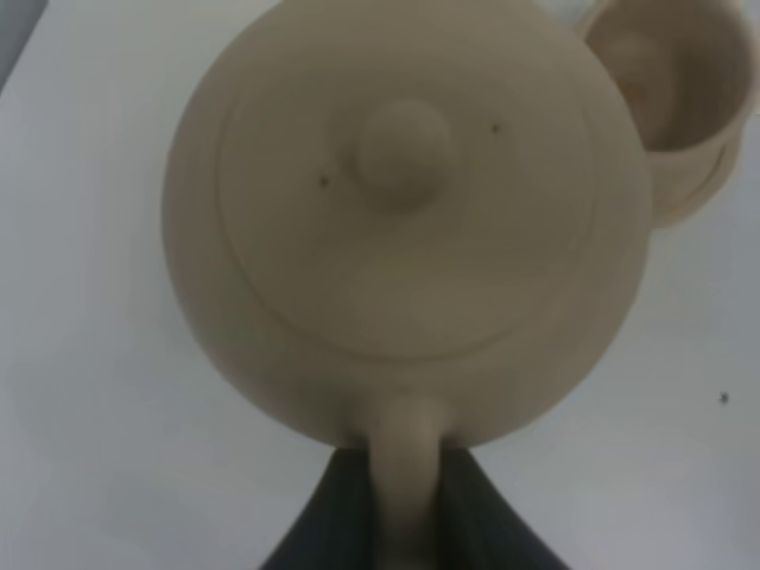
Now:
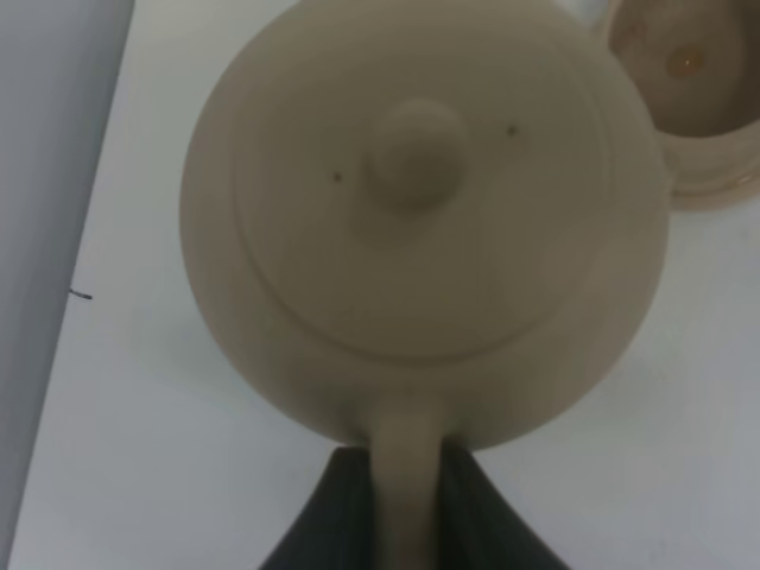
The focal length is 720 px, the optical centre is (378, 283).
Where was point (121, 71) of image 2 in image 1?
out of view
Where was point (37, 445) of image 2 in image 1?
out of view
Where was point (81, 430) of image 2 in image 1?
out of view
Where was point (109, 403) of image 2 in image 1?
out of view
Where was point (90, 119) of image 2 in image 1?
out of view
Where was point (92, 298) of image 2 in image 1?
out of view
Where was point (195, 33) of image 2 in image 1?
out of view
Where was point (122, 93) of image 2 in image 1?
out of view
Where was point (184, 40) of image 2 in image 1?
out of view
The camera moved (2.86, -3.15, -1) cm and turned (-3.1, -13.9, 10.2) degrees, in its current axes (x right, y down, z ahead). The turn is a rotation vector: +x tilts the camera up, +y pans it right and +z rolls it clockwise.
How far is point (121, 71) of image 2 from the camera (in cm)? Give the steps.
Same point in image 1: out of view, so can't triangulate
Depth by eye ≈ 23.8 cm
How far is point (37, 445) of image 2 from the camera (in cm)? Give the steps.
Same point in image 1: out of view, so can't triangulate
Depth by eye ≈ 25.3 cm
